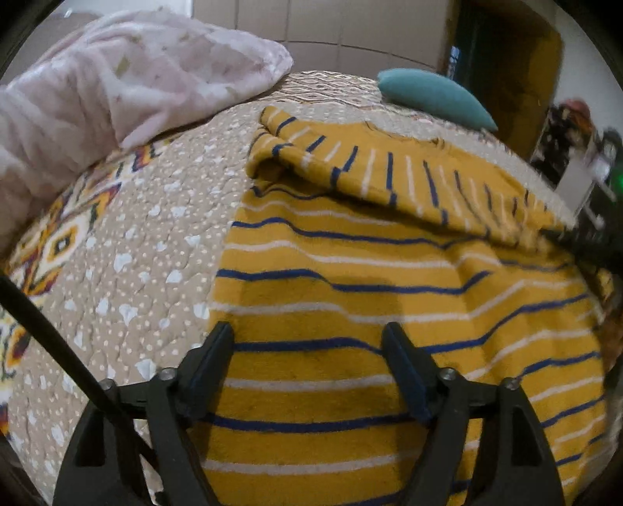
point (156,159) observed depth (millimeters): 243
point (167,343) observed depth (millimeters): 107
point (148,252) observed depth (millimeters): 146
